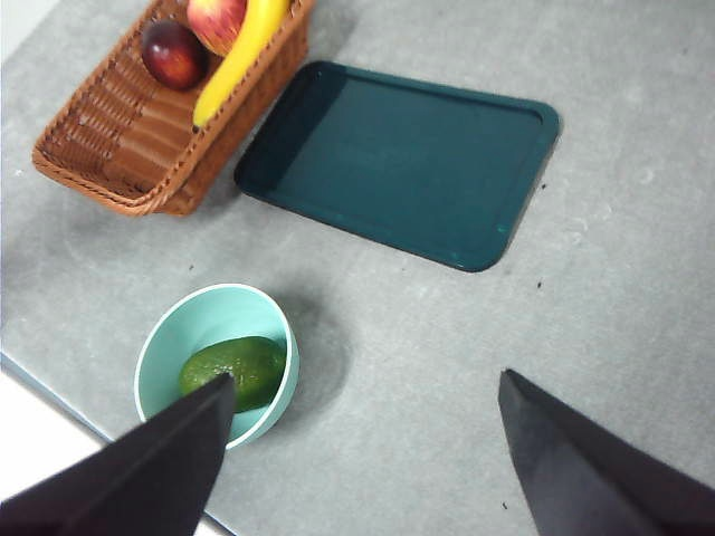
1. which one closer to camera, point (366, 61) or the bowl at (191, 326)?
I'd say the bowl at (191, 326).
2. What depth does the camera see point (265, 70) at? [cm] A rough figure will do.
Approximately 47cm.
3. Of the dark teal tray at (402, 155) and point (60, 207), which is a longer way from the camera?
Point (60, 207) is farther.
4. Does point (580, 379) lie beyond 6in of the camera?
yes
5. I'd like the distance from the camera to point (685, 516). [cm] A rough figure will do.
7cm, roughly.
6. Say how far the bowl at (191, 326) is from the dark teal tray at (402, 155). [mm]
Close to 228mm.
